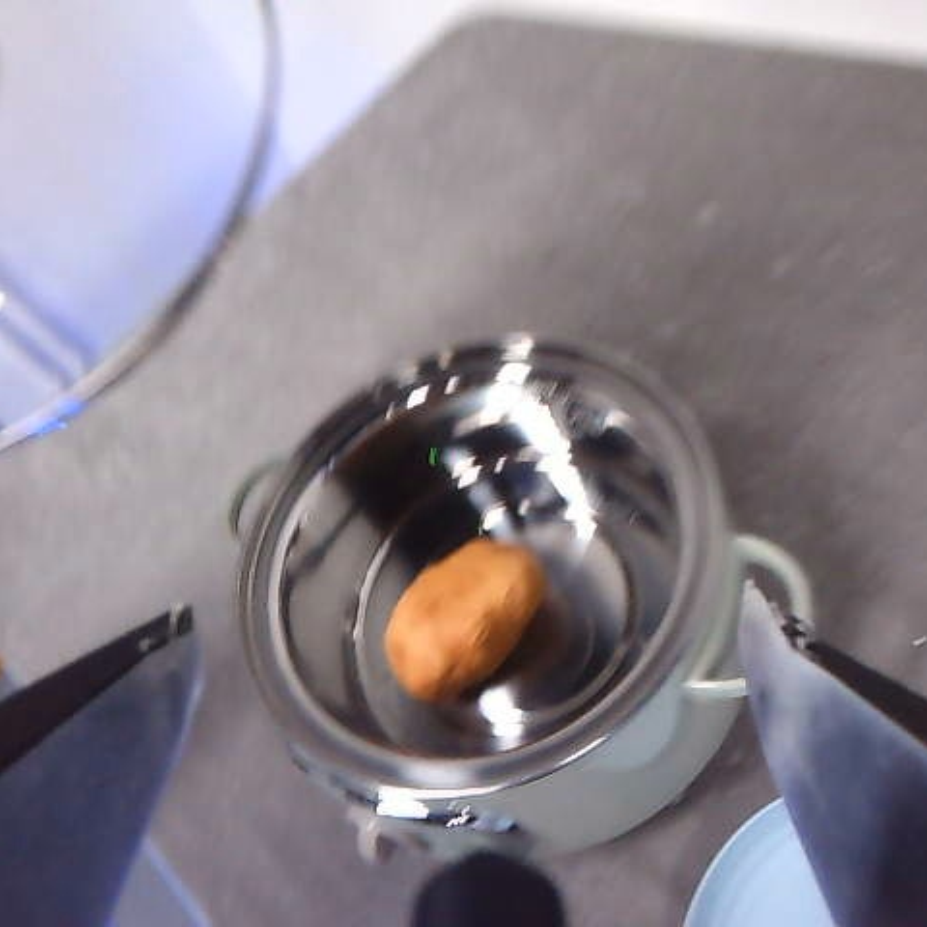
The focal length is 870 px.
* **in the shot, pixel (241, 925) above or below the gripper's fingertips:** below
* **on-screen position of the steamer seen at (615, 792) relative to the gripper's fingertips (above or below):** below
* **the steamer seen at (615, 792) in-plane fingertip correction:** right 6 centimeters / down 20 centimeters
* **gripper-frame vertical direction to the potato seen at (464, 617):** down
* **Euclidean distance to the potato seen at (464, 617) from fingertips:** 29 centimeters
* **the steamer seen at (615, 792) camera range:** 37 centimeters
